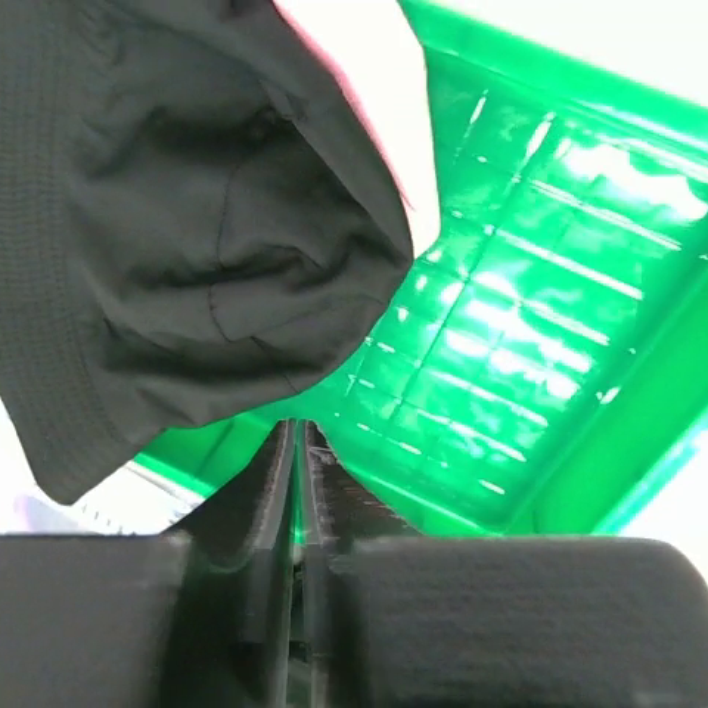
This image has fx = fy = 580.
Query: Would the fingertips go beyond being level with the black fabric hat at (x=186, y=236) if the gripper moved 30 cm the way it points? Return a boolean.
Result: True
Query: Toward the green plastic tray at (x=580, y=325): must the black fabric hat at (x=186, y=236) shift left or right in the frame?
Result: Right
